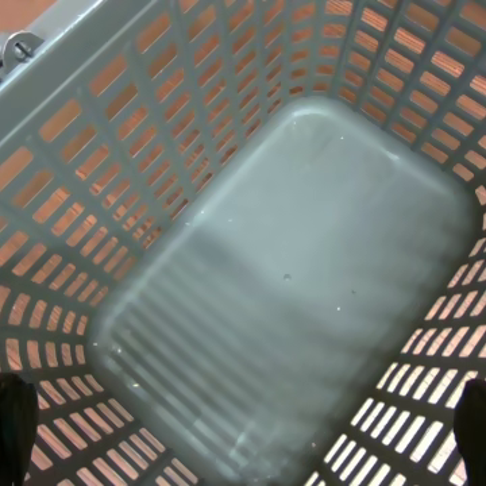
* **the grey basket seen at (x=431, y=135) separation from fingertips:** 13 inches.
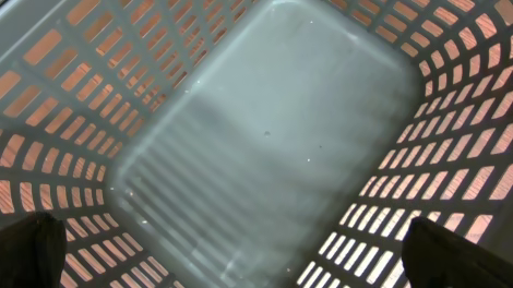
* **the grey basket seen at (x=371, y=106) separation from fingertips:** 13 inches.
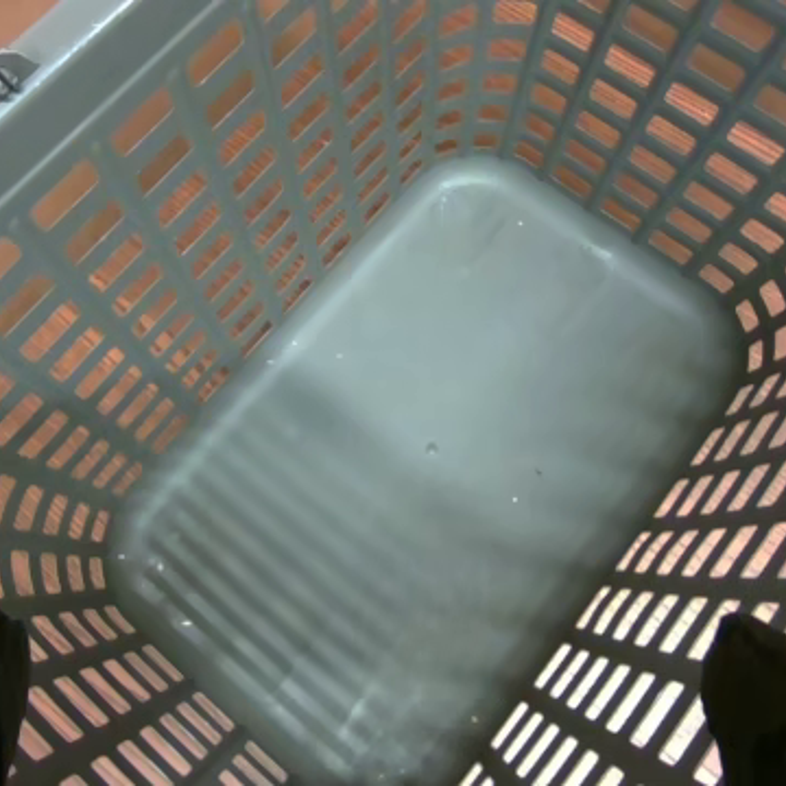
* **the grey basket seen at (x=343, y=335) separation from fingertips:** 12 inches.
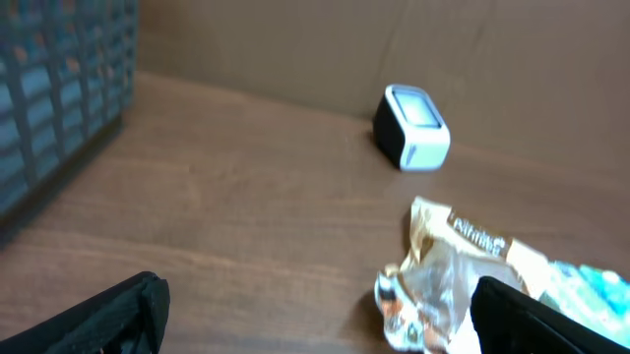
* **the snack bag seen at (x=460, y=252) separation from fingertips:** 10 inches.
